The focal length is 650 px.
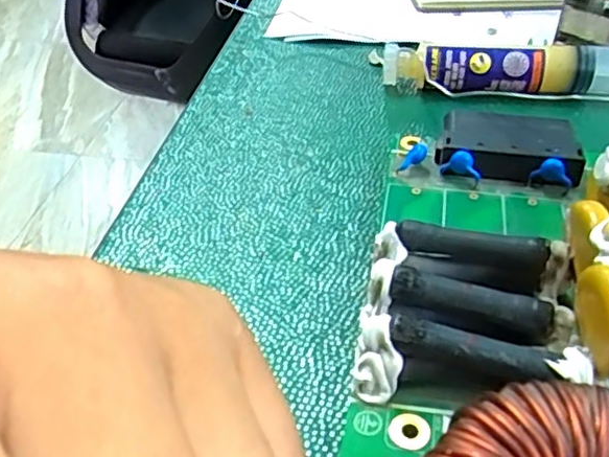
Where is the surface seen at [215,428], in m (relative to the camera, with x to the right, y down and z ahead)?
(-0.014, 0.031, 0.103)

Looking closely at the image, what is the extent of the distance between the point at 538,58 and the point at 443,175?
3.04 inches

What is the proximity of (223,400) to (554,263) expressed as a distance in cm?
7.9

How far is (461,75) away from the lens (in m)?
0.232

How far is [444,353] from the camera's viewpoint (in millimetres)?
122

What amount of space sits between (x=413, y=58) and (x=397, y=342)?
0.449 feet

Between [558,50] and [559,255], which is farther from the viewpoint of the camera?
[558,50]

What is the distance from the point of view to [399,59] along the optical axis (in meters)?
0.235

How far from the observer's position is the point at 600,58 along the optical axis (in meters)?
0.234

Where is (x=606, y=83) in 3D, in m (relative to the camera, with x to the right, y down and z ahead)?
(0.111, -0.053, 0.231)

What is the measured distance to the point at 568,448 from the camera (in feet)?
0.297

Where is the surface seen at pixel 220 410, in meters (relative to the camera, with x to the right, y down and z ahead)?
(-0.013, 0.029, 0.103)

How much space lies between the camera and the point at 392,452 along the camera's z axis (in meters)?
0.118

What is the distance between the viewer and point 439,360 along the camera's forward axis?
12.4 cm

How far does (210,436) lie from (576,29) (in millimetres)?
229

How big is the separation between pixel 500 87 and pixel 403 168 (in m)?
0.072

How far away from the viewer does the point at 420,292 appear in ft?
0.434

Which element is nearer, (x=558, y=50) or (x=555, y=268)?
(x=555, y=268)

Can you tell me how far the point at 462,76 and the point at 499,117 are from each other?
0.024 metres

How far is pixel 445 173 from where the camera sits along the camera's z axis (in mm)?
184
